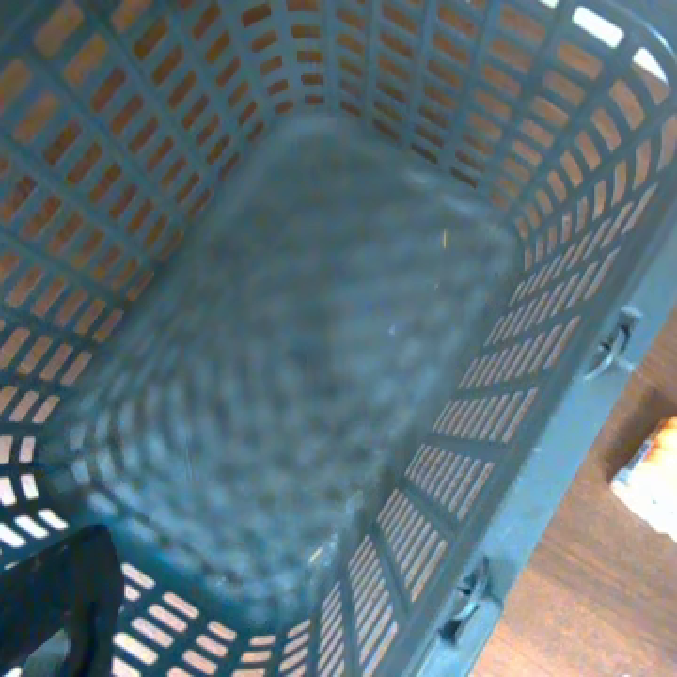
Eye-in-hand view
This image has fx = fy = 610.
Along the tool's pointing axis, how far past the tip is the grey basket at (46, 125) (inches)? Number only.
9.3
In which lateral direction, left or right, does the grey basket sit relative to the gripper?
left
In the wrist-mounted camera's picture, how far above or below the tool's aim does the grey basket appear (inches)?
up 1.5
